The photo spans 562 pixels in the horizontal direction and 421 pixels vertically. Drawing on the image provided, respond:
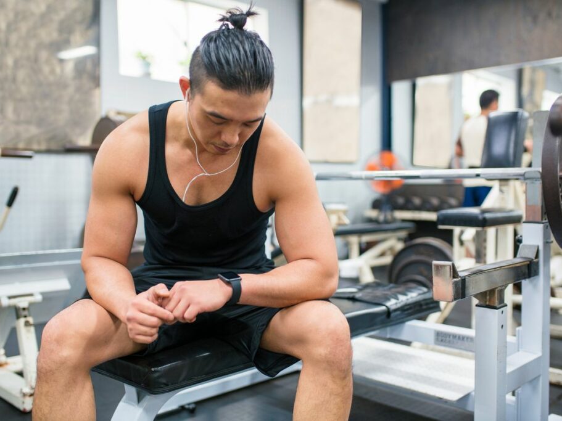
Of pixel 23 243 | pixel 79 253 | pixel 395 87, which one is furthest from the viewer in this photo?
pixel 395 87

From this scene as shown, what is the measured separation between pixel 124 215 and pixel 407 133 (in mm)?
6235

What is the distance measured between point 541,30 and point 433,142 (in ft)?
6.07

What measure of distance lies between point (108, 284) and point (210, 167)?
0.37 meters

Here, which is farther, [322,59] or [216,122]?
[322,59]

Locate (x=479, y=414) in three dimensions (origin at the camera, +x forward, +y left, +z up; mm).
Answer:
(1520, -535, -550)

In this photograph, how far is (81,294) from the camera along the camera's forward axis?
93.7 inches

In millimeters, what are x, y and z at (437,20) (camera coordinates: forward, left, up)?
(6597, -1829, 2224)

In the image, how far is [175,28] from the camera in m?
4.89

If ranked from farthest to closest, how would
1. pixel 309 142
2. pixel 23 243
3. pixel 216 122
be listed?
pixel 309 142
pixel 23 243
pixel 216 122

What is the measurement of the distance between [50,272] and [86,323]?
48.6 inches

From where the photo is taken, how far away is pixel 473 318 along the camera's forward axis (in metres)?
3.10

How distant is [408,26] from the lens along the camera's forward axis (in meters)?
6.85

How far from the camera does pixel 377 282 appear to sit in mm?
2280

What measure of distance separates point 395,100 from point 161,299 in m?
6.30

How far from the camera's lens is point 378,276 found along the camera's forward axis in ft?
16.5

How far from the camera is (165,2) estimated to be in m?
4.81

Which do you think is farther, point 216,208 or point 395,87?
point 395,87

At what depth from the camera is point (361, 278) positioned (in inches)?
160

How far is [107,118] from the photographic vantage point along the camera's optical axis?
3857 millimetres

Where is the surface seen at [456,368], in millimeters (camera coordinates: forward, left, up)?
(2033, -633, -570)

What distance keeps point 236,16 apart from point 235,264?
63 cm

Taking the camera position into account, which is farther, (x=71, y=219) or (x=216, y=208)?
(x=71, y=219)
